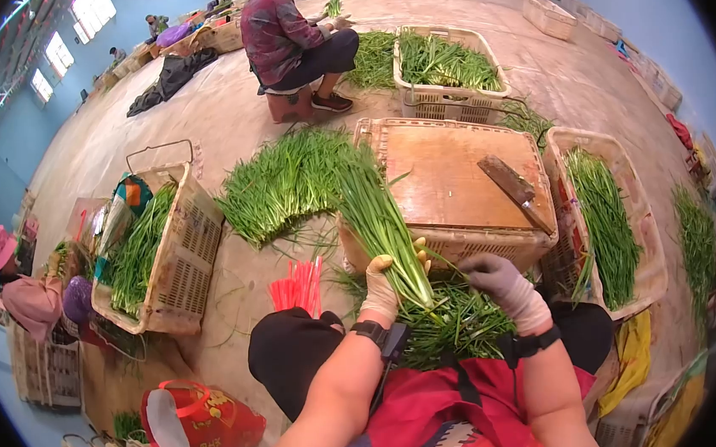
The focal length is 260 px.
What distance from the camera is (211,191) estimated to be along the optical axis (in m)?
1.194

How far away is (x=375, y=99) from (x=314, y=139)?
44.2 centimetres

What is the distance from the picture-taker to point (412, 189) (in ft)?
2.057

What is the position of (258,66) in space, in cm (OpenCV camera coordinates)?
(-46.8, -73.4, 100.0)

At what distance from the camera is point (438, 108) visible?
950mm

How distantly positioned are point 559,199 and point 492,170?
0.328 metres

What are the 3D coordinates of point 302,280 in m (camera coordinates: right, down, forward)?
(-0.206, 0.216, 0.949)

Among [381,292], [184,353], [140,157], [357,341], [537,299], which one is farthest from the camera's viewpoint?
[140,157]

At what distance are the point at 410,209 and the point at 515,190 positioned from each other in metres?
0.289

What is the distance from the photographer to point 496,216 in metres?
0.567

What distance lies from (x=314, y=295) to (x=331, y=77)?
1.035 meters

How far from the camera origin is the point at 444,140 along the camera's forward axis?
26.84 inches

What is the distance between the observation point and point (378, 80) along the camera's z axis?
1429mm

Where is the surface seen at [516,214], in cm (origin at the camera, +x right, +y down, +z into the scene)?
(39.4, -1.9, 56.1)

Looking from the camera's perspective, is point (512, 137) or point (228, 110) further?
point (228, 110)

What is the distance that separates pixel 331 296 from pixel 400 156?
542mm

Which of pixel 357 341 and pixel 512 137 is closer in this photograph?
pixel 357 341

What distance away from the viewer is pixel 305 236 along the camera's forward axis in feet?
3.397

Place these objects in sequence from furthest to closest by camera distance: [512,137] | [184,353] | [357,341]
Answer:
[184,353]
[512,137]
[357,341]

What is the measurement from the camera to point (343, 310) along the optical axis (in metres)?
0.888

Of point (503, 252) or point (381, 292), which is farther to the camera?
point (503, 252)

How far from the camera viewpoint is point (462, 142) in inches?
26.48

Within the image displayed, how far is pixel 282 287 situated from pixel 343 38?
3.740ft
